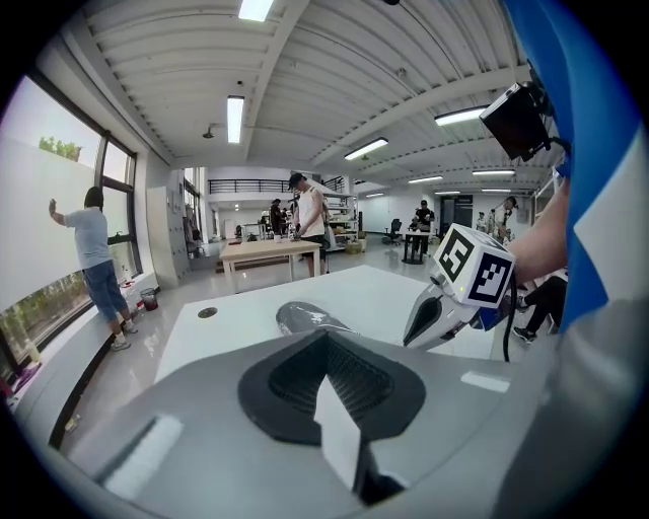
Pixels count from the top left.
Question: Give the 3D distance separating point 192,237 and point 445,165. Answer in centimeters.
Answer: 786.4 cm

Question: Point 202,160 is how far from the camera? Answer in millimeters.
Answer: 2795 mm

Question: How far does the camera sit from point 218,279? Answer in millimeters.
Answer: 2666 mm

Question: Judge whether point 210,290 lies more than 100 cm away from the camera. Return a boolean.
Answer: true

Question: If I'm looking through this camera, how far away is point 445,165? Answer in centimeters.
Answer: 370.4 cm

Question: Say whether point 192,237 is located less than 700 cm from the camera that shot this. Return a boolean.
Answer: true

